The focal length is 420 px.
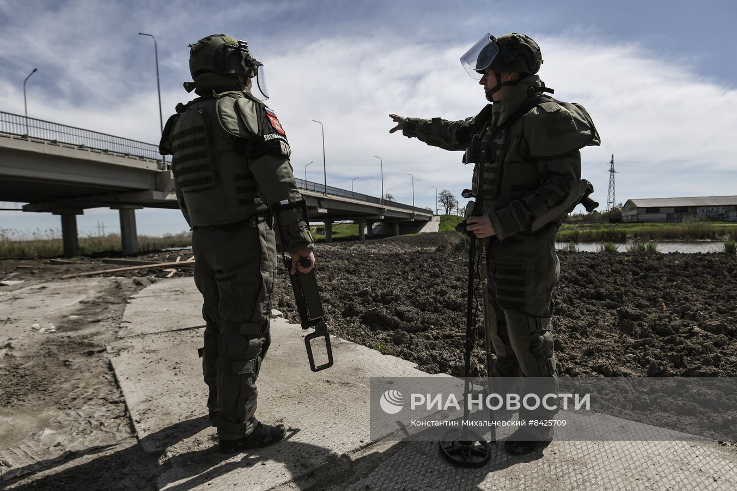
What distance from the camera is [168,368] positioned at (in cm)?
354

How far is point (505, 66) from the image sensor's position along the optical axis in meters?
2.26

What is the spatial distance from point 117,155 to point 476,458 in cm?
2367

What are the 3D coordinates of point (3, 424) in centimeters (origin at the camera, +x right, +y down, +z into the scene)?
(-239, 117, 273)

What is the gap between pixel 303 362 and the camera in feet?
11.8

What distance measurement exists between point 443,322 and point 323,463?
2.81 m

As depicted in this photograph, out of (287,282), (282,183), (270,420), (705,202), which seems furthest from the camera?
(705,202)

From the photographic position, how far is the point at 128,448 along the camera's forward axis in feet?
7.93

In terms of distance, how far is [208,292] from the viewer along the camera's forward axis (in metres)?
2.46

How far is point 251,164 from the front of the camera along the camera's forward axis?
86.2 inches

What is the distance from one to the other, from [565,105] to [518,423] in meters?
1.74

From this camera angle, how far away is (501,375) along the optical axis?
249cm

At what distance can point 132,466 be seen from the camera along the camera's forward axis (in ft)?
7.36

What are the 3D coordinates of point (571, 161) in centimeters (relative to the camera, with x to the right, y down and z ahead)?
(103, -43, 210)

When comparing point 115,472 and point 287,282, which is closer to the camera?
point 115,472

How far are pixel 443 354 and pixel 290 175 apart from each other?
2.19 metres

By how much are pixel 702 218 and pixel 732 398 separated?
41724mm

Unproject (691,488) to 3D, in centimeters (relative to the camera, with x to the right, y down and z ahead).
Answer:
(140, 105, 180)

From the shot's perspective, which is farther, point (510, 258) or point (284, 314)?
point (284, 314)

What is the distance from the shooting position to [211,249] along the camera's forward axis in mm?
2286

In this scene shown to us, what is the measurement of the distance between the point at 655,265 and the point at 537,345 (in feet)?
23.8

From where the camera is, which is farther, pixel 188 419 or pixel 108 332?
pixel 108 332

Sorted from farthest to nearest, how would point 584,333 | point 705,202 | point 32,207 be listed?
1. point 705,202
2. point 32,207
3. point 584,333
